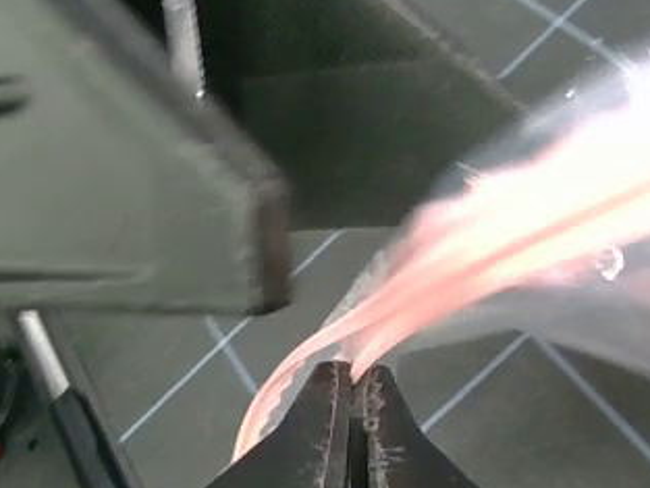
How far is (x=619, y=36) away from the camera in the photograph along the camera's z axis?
1.154 feet

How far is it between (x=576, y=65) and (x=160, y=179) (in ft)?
1.037

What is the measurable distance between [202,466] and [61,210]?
0.302 metres

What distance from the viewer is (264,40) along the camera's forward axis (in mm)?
156

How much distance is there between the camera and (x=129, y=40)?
0.087 meters

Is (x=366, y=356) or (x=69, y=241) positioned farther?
(x=366, y=356)

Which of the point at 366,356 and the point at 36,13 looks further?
the point at 366,356

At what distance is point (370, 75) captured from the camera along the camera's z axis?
14.3 cm

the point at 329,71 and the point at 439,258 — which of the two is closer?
the point at 439,258

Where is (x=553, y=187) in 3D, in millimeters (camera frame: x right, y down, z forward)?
(36, -9, 127)

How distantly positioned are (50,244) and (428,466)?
4.9 cm

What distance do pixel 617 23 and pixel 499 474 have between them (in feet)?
0.661

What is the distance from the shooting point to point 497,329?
32.0cm

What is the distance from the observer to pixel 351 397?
123 mm

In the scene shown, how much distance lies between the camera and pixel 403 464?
0.308ft

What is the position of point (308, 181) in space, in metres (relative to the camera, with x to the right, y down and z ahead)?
(-0.003, -0.012, 0.155)

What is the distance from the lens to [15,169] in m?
0.087

